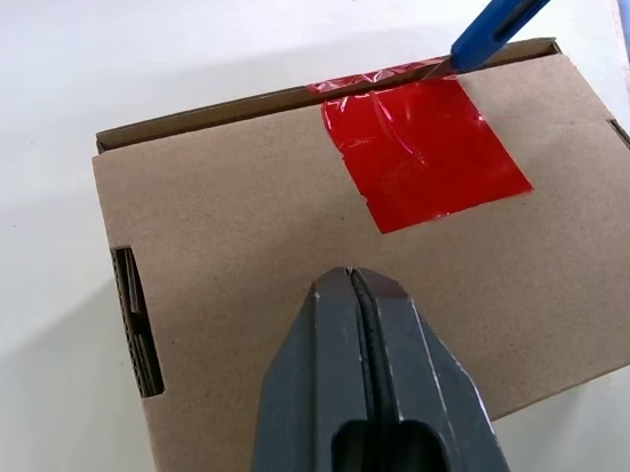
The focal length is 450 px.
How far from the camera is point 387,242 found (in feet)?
0.353

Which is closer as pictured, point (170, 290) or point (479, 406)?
point (479, 406)

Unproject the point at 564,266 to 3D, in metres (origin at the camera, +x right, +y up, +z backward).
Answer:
(0.060, -0.008, -0.107)

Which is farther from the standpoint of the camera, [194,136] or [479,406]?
[194,136]

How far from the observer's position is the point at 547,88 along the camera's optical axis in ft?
0.433

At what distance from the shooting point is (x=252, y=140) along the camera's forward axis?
116 mm

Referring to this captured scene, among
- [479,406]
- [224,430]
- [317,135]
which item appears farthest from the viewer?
[317,135]

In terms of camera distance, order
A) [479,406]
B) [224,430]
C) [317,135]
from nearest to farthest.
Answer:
[479,406] < [224,430] < [317,135]

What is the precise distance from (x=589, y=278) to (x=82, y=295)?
0.149 m

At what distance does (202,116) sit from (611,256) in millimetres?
110

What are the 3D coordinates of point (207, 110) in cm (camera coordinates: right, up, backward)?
(-2.8, 3.3, -12.0)

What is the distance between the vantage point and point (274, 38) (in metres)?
0.200

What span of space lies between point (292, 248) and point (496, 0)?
78 millimetres

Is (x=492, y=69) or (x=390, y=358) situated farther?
(x=492, y=69)

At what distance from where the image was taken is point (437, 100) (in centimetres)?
12.7

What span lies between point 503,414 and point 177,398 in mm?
67

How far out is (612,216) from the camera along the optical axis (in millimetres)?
115

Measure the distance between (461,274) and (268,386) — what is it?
0.060 meters

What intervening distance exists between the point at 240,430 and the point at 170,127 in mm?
77

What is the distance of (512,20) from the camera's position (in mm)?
109

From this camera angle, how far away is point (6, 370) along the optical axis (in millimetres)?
137

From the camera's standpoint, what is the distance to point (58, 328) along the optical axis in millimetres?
142

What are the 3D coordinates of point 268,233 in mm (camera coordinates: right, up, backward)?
(-11, 0, -105)
